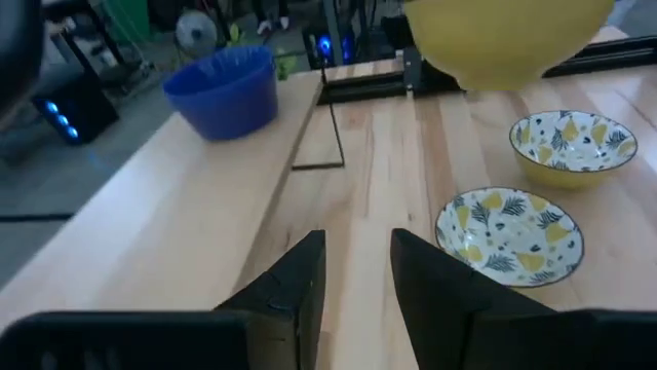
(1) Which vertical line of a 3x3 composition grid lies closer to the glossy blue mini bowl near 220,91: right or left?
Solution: left
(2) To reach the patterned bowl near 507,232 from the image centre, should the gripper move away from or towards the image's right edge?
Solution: towards
